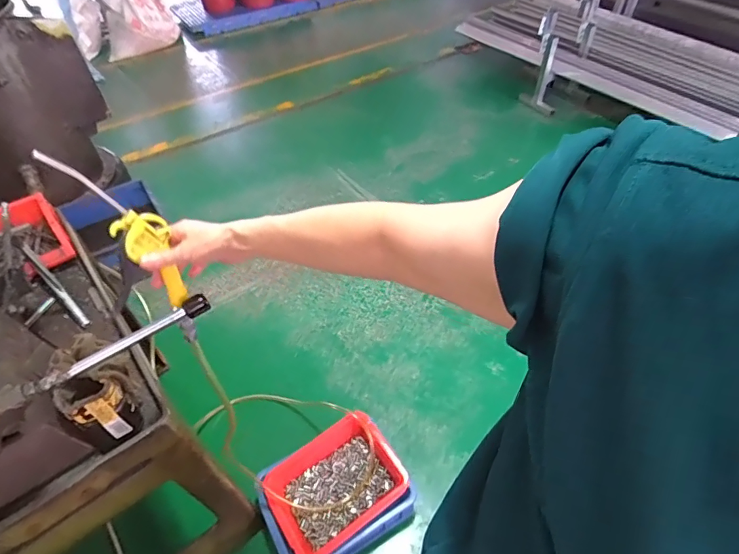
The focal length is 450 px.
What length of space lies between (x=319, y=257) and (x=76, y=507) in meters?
0.552

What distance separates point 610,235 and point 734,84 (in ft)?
9.228

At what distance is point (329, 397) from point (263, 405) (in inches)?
8.46

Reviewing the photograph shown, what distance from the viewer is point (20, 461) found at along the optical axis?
614 mm

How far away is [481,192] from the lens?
2173 mm

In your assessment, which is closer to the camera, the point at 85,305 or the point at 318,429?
the point at 85,305

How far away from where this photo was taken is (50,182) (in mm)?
1869

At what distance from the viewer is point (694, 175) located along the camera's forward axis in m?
0.148

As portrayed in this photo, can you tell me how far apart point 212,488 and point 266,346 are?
2.319 ft

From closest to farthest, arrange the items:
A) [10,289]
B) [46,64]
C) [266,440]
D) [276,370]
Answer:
1. [10,289]
2. [266,440]
3. [276,370]
4. [46,64]

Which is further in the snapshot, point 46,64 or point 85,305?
point 46,64

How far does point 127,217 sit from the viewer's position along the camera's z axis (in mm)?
494

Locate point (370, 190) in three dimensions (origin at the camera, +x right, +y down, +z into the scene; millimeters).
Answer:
(5, -442, 2270)

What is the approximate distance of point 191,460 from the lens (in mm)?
784

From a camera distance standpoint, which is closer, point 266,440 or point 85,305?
point 85,305

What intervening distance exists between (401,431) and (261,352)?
0.548m

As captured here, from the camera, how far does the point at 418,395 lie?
146.7 cm

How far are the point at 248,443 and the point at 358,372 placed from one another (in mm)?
420

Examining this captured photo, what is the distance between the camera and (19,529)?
2.008 feet

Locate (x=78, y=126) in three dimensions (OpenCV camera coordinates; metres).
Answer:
(-1.240, -0.643, 1.901)

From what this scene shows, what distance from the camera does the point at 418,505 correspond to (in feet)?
4.158

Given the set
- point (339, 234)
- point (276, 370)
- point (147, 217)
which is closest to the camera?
point (339, 234)

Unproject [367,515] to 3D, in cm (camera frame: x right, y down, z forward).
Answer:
(-0.4, 58.9, 110.3)
